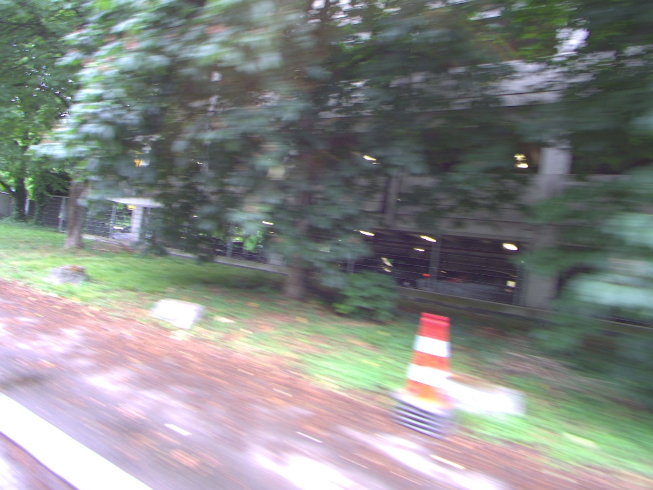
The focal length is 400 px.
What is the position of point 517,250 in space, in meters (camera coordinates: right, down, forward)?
(7.97, 0.22, 17.01)

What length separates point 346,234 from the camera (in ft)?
21.9

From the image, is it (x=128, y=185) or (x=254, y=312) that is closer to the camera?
(x=128, y=185)

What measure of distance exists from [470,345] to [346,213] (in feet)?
9.28

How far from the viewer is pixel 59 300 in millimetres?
6403

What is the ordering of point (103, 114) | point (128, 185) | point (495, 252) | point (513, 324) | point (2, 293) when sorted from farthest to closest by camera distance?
point (495, 252) → point (513, 324) → point (2, 293) → point (128, 185) → point (103, 114)

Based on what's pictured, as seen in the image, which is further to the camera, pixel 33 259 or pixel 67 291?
pixel 33 259

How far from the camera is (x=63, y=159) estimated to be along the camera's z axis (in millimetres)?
5400

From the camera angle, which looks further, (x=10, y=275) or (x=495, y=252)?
(x=495, y=252)

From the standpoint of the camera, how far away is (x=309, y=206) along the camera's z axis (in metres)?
7.92

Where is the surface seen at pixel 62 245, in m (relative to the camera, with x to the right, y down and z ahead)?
(-9.18, 0.02, 13.80)

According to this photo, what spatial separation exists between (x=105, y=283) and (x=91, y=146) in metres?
3.59

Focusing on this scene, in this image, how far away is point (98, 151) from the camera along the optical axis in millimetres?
5344

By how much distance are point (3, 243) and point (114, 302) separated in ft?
28.7

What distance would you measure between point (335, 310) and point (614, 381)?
4136mm

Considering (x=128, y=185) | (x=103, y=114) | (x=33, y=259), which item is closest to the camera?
(x=103, y=114)

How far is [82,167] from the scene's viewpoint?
5.10 meters

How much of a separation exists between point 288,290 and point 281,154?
3.69 m

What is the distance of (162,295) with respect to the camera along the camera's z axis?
733cm

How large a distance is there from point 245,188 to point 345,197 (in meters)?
1.96

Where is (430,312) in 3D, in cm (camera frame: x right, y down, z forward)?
(238, 148, 923)

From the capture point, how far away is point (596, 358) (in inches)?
246

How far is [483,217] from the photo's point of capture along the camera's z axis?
10.4 m
